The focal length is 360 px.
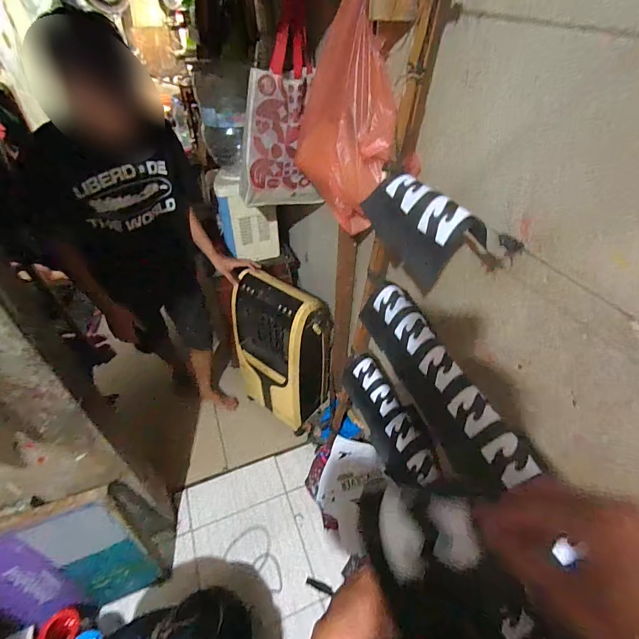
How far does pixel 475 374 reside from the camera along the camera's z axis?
0.77 m

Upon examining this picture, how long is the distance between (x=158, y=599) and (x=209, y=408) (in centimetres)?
79.2

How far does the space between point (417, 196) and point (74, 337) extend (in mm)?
2177

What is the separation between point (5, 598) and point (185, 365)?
990 millimetres

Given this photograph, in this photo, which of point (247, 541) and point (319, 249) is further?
point (319, 249)

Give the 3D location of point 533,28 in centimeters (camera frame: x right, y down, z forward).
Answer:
(30.3, -41.1, 50.4)

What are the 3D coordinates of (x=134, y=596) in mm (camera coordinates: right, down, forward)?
(-693, 1036, 1334)

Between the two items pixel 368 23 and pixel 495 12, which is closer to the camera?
pixel 495 12

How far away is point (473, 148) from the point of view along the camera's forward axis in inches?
25.17

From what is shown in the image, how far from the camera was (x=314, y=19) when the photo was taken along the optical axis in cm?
109.5

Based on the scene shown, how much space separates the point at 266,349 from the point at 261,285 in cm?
30.9

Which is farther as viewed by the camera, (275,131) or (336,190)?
(275,131)

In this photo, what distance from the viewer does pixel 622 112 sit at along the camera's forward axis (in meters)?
0.43

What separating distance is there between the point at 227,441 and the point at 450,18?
1.76 meters

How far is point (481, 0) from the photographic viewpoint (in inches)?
21.97

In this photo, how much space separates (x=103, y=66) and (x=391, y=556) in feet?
3.79

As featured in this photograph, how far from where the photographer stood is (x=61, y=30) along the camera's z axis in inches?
30.03

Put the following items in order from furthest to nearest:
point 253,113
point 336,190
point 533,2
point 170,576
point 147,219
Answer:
point 170,576 > point 147,219 > point 253,113 > point 336,190 > point 533,2

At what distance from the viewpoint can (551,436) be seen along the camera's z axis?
2.057 feet

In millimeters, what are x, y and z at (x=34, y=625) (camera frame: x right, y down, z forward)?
(-930, 999, 1164)

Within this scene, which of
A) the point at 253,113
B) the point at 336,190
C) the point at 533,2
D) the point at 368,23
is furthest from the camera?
the point at 253,113

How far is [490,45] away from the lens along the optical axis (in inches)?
22.35

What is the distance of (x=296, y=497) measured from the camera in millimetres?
1549
